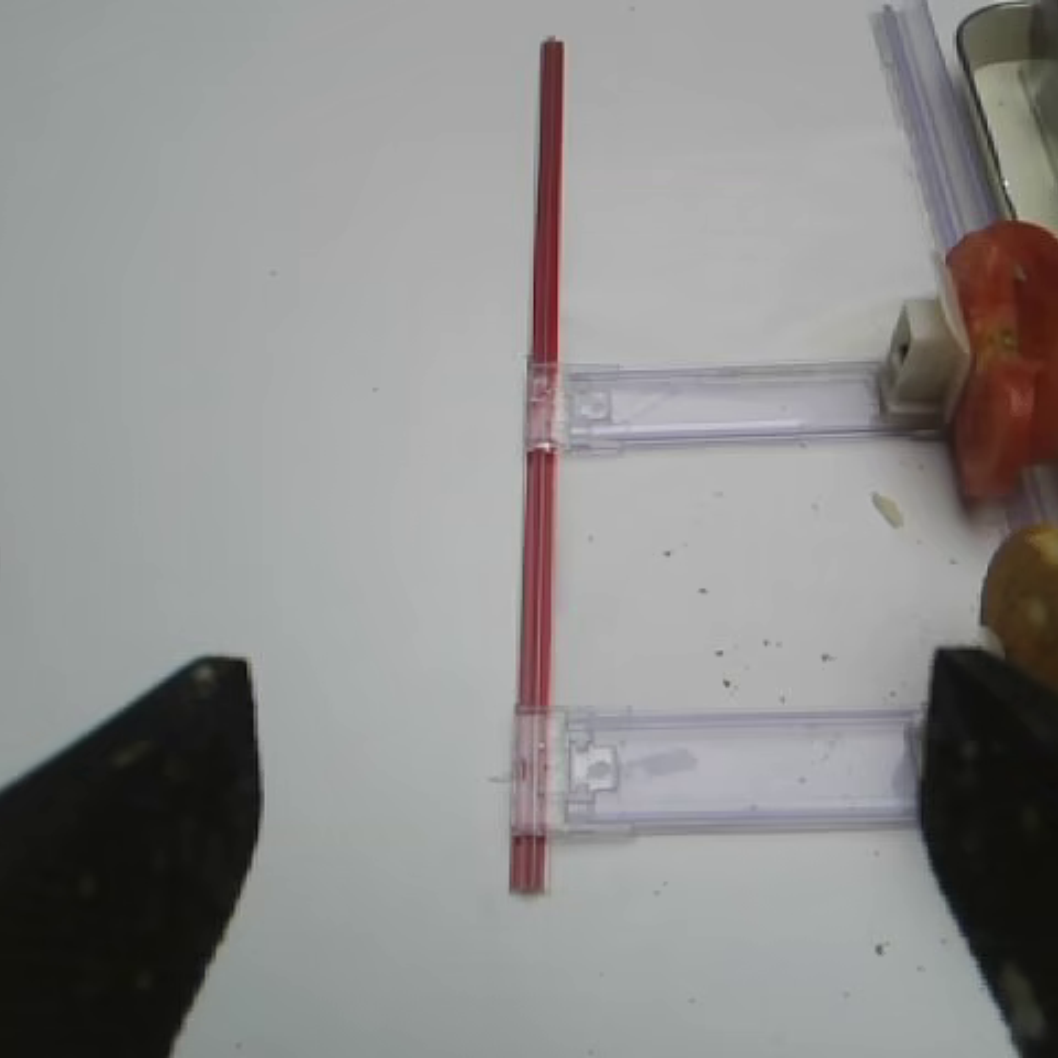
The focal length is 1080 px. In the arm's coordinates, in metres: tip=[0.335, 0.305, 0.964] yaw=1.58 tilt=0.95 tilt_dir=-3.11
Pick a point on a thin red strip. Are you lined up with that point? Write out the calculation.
Thin red strip: pixel (543, 441)
Spot straight below the gripper: (603, 1003)
Error right in the image ≈ -0.019 m
Error up in the image ≈ 0.189 m
Image right, in the arm's axes = (cos(yaw), sin(yaw)) = (cos(1.58), sin(1.58)) = (-0.009, 1.000)
Image up, in the arm's axes = (-sin(yaw), cos(yaw)) = (-1.000, -0.009)
Move = error right × image right + error up × image up = -0.019 × (-0.009, 1.000) + 0.189 × (-1.000, -0.009) = (-0.189, -0.021) m
Goal = tip + move = (0.335, 0.305) + (-0.189, -0.021) = (0.146, 0.284) m
Distance to move = √((-0.189)² + (-0.021)²) = 0.190 m
Lined up (within 0.02 m)? 0.190 ≥ 0.02, so no
